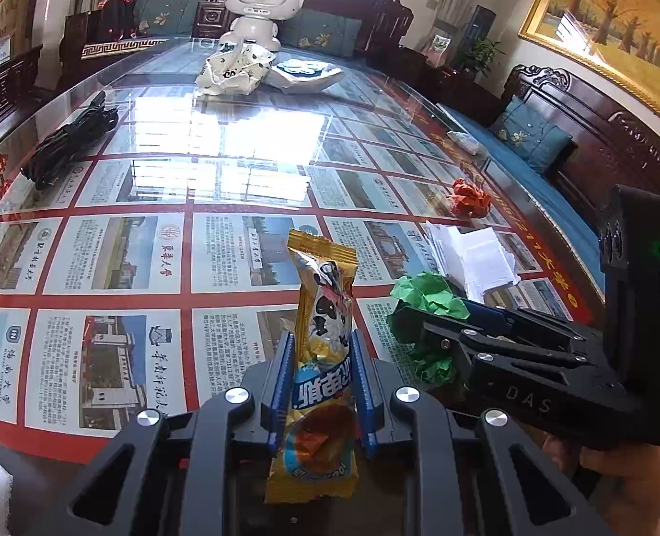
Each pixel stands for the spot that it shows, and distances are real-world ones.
How much is the distance from point (87, 233) to point (547, 99)? No need to be exact.
Answer: 82 inches
camera to point (87, 233) distance pls
No need to be exact.
Answer: 6 inches
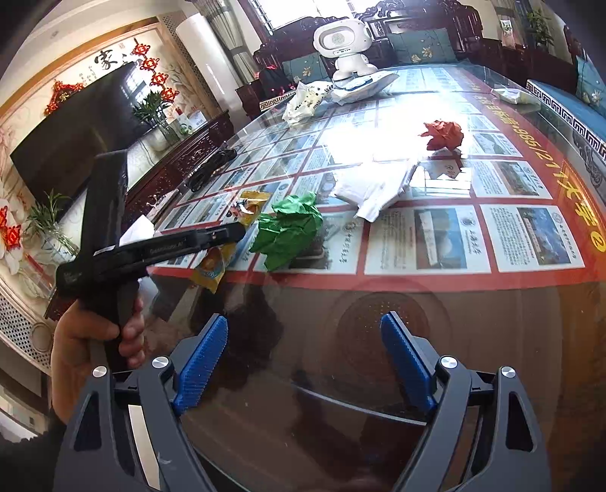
How much is the distance from point (159, 218) to point (384, 249)? No need to be exact.
Answer: 19 inches
camera to point (159, 218) distance pls
No need to be exact.
Answer: 18 inches
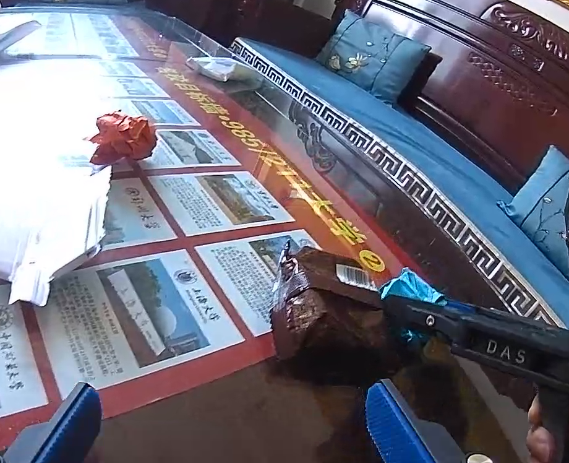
How much is the distance from point (112, 342) to point (5, 335)? No need to be exact.
Answer: 2 inches
camera to point (112, 342) distance pls
No need to be exact.
Answer: 6 inches
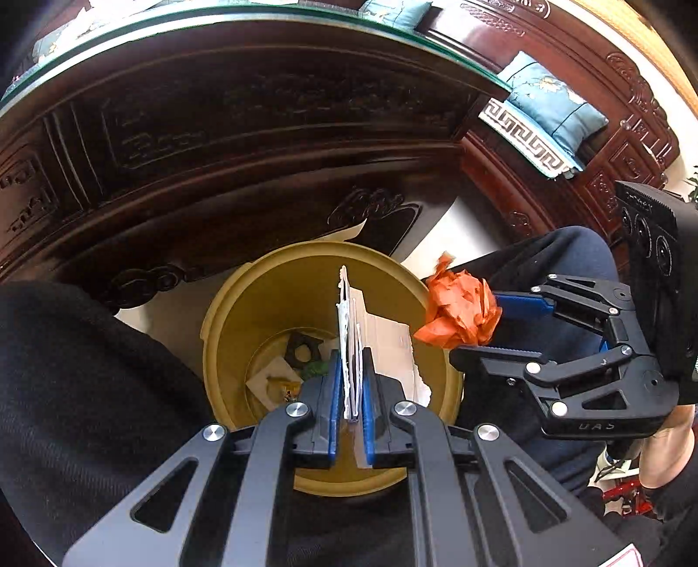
How much is the distance from point (473, 167) to point (292, 134)? No need to be exact.
Answer: 28 inches
camera to point (151, 170) distance pls
No need to be exact.
Answer: 6 inches
